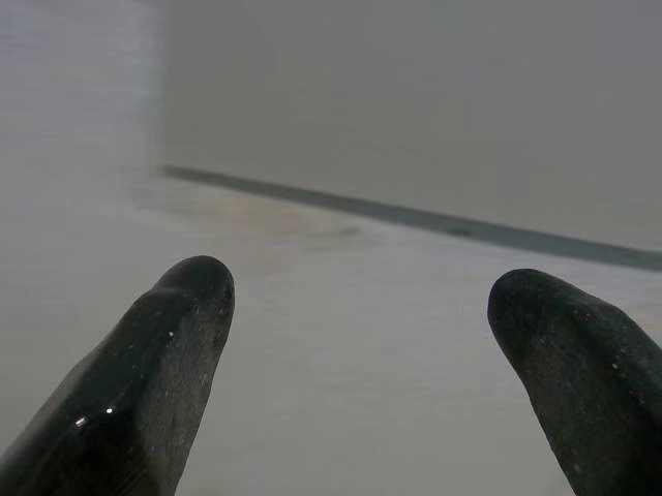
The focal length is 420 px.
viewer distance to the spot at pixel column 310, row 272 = 25.2 cm
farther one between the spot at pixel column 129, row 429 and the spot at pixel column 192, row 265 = the spot at pixel column 192, row 265
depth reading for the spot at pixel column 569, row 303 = 7.7 cm
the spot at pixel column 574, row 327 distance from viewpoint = 7.2 cm
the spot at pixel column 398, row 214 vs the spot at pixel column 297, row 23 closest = the spot at pixel column 297, row 23
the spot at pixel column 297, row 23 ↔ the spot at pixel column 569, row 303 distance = 16.7 cm
